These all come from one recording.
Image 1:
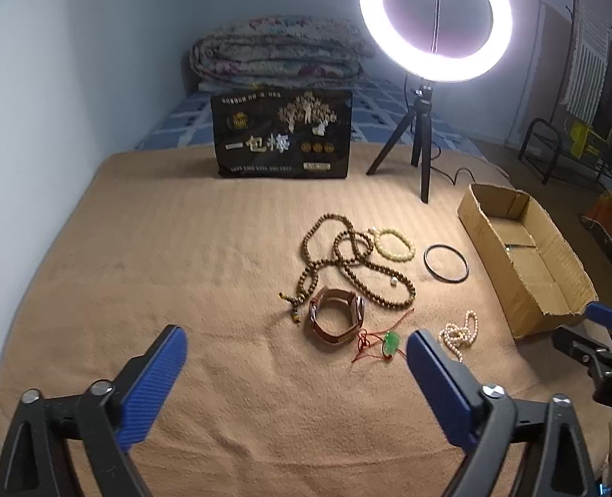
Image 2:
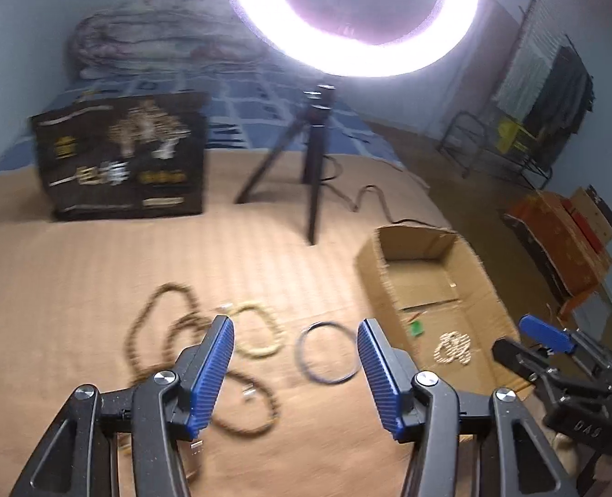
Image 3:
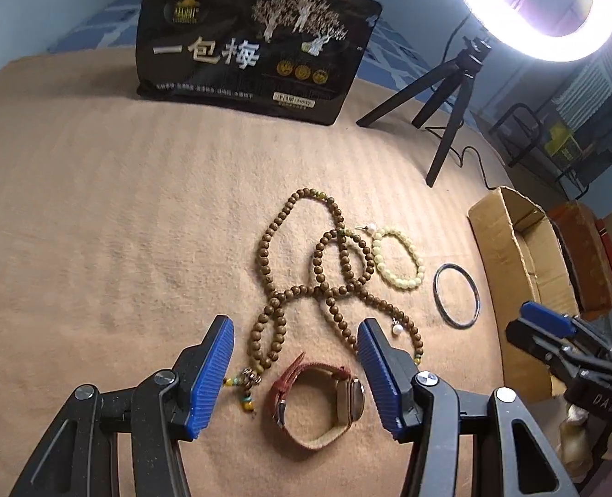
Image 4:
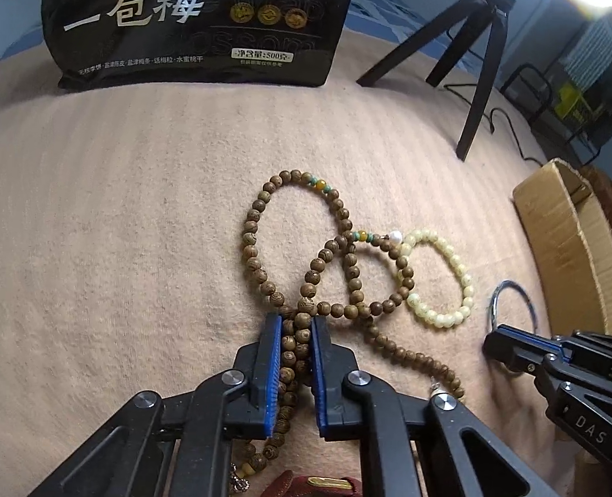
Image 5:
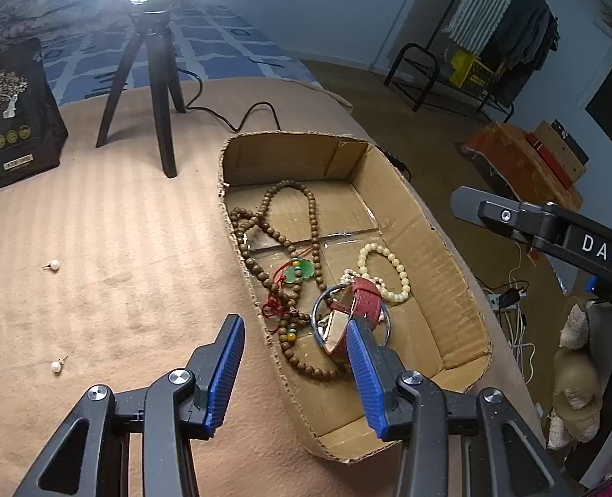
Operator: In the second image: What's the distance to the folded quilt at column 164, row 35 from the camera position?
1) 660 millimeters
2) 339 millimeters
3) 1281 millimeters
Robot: 1) 660 millimeters
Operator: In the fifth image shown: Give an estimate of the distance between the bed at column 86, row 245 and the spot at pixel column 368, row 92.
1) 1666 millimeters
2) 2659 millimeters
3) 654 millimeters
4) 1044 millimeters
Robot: 1) 1666 millimeters
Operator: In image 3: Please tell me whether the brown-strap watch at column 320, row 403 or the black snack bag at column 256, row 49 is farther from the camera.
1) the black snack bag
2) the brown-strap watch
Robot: 1) the black snack bag
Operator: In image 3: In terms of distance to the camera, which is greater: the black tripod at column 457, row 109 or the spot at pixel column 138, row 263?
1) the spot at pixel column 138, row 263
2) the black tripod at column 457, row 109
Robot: 2) the black tripod at column 457, row 109
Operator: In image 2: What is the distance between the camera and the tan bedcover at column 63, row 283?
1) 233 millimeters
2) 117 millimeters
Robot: 1) 233 millimeters
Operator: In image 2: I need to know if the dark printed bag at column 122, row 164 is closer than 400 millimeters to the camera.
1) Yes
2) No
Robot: 1) Yes
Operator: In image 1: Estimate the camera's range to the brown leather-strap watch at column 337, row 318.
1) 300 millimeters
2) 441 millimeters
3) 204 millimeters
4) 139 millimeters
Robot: 1) 300 millimeters
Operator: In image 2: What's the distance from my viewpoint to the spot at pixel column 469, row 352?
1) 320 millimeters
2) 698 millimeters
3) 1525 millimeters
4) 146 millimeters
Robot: 1) 320 millimeters
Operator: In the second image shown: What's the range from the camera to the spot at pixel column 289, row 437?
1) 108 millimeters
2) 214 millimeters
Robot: 2) 214 millimeters
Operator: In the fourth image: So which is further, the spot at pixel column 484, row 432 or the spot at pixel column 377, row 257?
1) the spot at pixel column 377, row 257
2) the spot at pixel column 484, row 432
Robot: 1) the spot at pixel column 377, row 257
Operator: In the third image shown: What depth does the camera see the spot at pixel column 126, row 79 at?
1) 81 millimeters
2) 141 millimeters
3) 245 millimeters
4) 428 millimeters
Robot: 3) 245 millimeters
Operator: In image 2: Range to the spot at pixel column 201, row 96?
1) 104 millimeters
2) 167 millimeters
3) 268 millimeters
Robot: 3) 268 millimeters
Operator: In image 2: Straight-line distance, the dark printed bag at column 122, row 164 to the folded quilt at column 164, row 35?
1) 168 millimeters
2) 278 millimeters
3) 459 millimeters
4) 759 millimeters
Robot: 4) 759 millimeters
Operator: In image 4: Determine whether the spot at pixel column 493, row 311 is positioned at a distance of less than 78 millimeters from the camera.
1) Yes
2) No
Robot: 2) No
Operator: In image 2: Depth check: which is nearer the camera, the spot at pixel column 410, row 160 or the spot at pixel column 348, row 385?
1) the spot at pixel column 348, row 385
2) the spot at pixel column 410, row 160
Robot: 1) the spot at pixel column 348, row 385
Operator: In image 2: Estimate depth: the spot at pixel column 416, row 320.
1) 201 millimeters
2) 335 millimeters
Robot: 2) 335 millimeters
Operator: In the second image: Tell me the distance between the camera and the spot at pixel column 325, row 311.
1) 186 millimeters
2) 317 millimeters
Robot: 2) 317 millimeters
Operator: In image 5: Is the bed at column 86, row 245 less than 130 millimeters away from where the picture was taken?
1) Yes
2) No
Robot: 2) No
